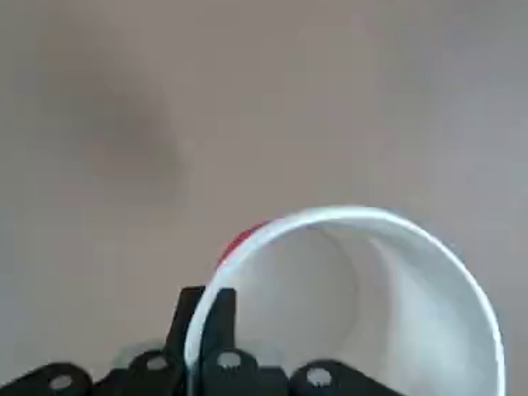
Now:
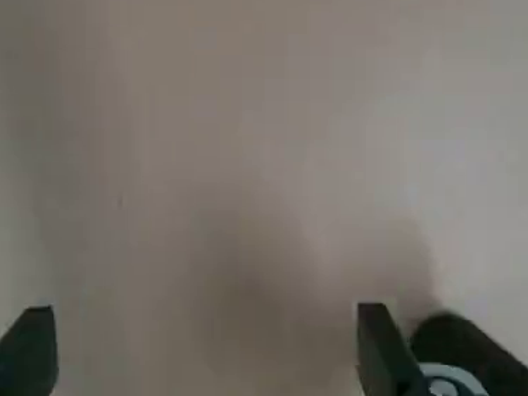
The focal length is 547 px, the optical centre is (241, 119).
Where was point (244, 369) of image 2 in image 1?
out of view
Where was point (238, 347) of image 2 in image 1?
out of view
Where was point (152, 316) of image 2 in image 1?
out of view
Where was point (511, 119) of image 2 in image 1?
out of view
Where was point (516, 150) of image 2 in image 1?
out of view
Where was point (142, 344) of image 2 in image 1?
out of view
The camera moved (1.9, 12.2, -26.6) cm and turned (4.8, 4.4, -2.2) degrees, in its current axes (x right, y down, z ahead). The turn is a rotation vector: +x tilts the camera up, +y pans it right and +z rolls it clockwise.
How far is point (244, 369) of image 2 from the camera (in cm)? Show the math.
Match in image 1: out of view, so can't triangulate
Depth by eye ≈ 60.9 cm
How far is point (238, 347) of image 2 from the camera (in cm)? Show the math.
Match in image 1: out of view, so can't triangulate
Depth by eye ≈ 60.8 cm
